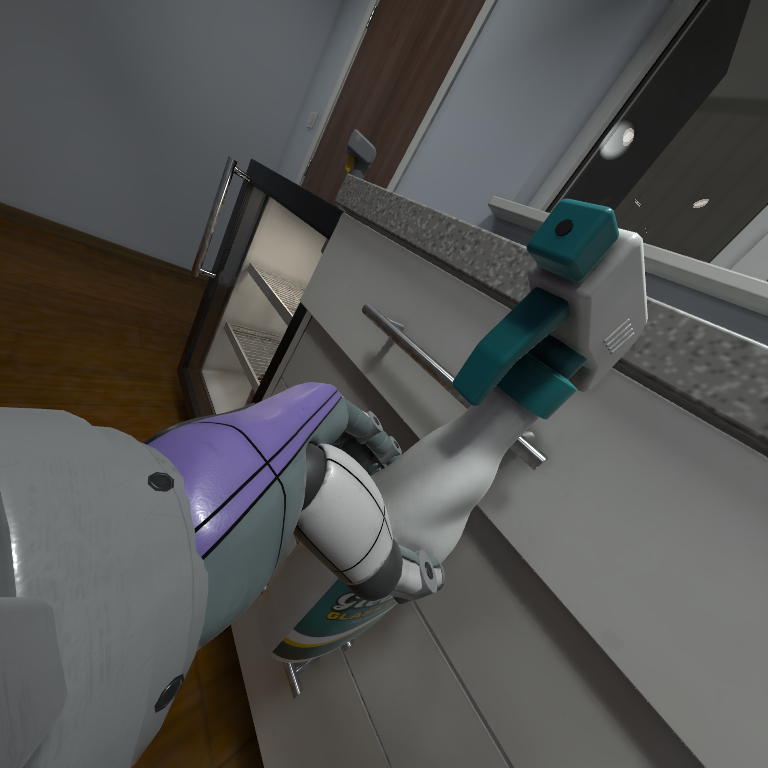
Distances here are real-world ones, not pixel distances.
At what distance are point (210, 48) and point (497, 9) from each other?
1.45 m

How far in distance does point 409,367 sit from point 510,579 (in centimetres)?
20.6

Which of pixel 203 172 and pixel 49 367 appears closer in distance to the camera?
pixel 49 367

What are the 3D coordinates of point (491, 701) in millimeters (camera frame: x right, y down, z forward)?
(91, 269, 233)

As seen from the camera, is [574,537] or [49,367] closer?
[574,537]

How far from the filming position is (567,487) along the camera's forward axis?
18.8 cm

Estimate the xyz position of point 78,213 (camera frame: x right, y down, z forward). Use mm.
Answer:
(-1689, -943, 1524)

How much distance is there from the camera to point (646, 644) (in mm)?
157

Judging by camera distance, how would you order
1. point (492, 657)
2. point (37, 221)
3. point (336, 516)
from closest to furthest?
point (336, 516) < point (492, 657) < point (37, 221)

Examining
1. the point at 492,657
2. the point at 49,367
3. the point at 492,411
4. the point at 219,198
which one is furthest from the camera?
the point at 49,367

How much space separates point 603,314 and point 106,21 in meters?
2.35

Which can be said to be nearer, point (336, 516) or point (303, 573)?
point (336, 516)

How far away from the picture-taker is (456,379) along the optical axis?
0.11 m

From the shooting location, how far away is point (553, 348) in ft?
0.38

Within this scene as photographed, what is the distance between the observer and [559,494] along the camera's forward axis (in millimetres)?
190

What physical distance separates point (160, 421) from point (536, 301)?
121.3 centimetres

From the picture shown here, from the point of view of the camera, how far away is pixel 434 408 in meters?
0.26

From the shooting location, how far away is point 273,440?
7.3cm

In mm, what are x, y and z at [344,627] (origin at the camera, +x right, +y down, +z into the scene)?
(-22, 137, 155)

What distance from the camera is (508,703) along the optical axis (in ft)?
0.74

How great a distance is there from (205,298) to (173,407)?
442mm

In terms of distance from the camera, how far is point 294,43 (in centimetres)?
158.4

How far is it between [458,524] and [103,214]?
2.42 meters
